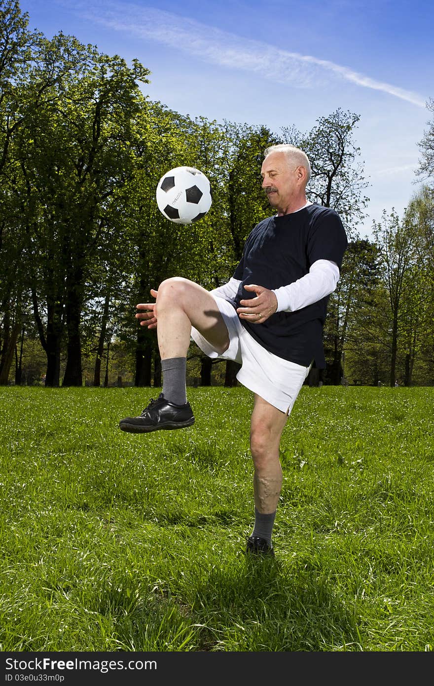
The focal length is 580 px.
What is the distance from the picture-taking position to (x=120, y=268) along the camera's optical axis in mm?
25734

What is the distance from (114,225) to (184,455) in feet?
68.9

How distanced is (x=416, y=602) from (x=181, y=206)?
3138 millimetres

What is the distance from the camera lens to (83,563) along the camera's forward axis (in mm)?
3885

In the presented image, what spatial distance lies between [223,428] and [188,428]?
546 millimetres

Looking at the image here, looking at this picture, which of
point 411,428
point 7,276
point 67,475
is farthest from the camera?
point 7,276

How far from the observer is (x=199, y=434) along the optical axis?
8.20 m

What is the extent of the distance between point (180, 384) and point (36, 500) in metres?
2.76

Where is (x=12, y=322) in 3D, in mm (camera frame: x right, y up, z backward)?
(-10303, 1029, -29359)

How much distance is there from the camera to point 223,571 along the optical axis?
12.2 ft

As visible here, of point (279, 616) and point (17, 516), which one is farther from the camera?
point (17, 516)

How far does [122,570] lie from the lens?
3779 mm

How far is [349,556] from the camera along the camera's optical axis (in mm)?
3996

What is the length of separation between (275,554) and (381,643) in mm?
1211

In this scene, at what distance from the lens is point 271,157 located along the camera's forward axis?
384cm

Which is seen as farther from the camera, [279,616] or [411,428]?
[411,428]

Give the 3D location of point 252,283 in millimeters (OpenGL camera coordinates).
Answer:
(235, 393, -3834)

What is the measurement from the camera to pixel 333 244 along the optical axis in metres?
3.57

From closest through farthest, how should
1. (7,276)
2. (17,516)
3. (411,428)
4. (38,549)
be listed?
1. (38,549)
2. (17,516)
3. (411,428)
4. (7,276)

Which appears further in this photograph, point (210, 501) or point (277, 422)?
point (210, 501)

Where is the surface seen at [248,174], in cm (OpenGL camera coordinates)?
(154, 827, -2867)

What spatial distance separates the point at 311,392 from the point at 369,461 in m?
11.7
